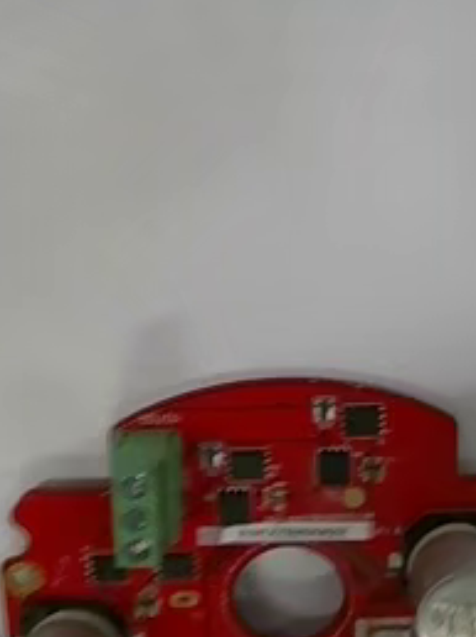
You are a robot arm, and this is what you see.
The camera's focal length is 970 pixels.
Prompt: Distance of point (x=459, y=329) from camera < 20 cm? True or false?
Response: True.

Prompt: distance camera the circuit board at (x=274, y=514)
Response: About 15.6 cm.

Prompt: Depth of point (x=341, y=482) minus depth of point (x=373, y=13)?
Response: About 2.5 cm.

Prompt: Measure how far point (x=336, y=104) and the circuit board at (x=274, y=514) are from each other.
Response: About 6.5 cm.

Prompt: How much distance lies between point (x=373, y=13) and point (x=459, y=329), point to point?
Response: About 4.9 cm.

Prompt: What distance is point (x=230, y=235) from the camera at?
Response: About 14.2 cm.

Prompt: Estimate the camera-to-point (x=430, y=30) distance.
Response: About 12.9 cm.

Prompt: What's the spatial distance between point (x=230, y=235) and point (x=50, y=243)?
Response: About 2.6 cm.

